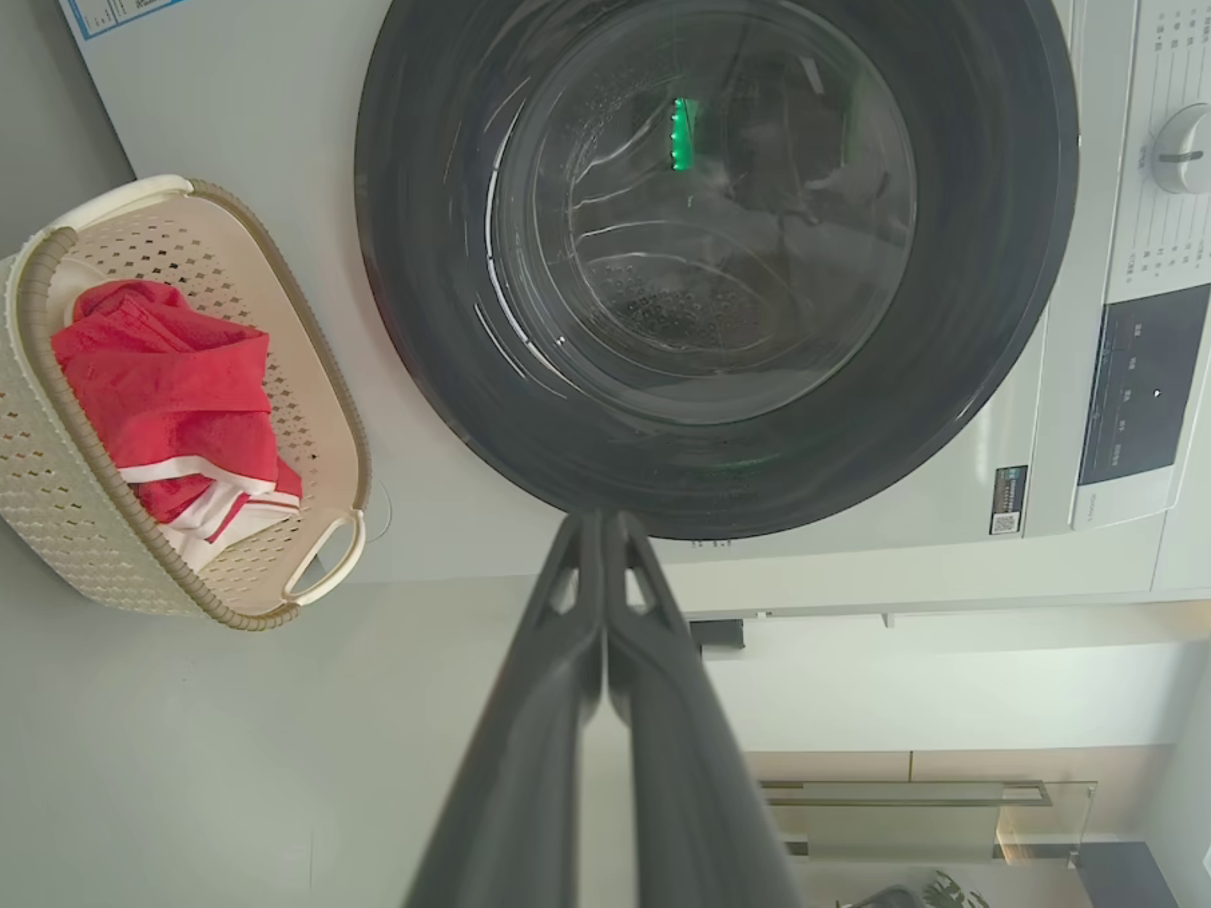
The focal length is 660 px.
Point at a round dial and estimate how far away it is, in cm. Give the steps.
Location: (1199, 149)
Edge pixels: (1196, 194), (1202, 104)
Apparent size = √((1202 - 1196)² + (194 - 104)²) = 90 px
Actual size ≈ 5.7 cm
Depth = focal length × actual size / apparent size = 660 × 5.7 / 90 = 41.8 cm
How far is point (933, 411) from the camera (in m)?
0.464
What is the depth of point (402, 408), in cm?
58.0
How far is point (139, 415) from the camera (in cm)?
41.8
